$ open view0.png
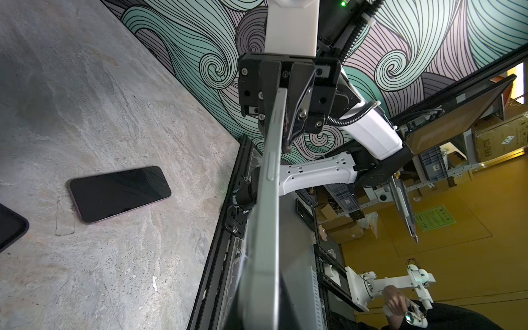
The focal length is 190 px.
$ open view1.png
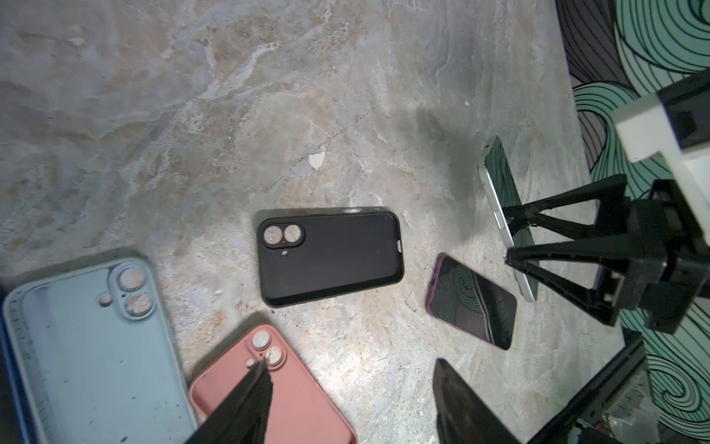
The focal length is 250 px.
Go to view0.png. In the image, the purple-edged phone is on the left.
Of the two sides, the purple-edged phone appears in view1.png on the right.
